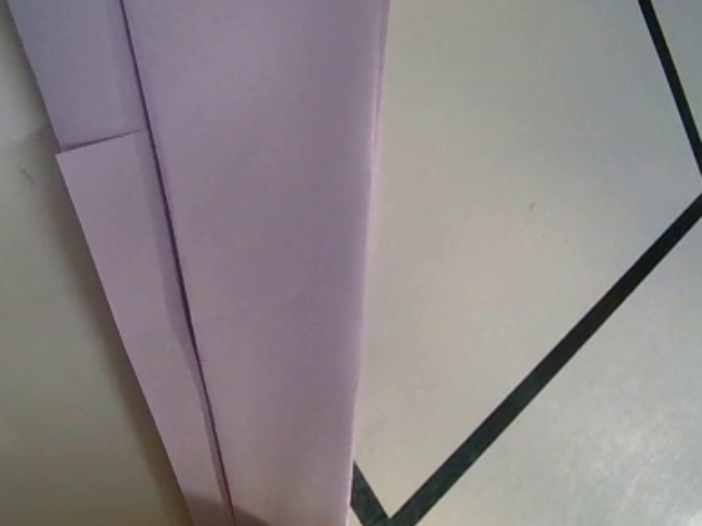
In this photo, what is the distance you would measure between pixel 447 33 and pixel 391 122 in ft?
0.06

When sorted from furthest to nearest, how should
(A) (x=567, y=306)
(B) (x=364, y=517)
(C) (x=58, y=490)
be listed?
1. (A) (x=567, y=306)
2. (B) (x=364, y=517)
3. (C) (x=58, y=490)

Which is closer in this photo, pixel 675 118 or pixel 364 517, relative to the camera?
pixel 364 517

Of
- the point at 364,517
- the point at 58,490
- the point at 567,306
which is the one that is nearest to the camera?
the point at 58,490

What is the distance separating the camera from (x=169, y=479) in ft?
0.25

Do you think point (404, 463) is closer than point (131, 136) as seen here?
No

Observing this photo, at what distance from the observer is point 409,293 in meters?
0.10

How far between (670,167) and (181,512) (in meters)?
0.10

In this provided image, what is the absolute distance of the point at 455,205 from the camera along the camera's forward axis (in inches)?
4.08

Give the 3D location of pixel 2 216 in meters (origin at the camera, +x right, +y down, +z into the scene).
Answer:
(-0.034, -0.005, 0.069)

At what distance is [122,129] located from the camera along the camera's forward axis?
0.246ft

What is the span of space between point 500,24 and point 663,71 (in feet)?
0.14

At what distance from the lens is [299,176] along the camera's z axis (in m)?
0.09

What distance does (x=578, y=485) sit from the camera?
117 millimetres

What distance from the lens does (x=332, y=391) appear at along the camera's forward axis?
88 millimetres

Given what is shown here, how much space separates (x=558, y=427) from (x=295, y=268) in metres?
0.06

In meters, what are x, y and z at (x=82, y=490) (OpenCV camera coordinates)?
(-0.028, 0.024, 0.072)

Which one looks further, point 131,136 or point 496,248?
point 496,248

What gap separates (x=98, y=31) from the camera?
0.244 ft

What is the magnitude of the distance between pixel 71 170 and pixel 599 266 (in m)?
0.09

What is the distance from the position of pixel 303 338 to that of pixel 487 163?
0.04 metres

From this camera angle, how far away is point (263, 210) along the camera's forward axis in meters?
0.08

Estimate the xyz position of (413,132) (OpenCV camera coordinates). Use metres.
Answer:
(0.008, -0.018, 0.100)
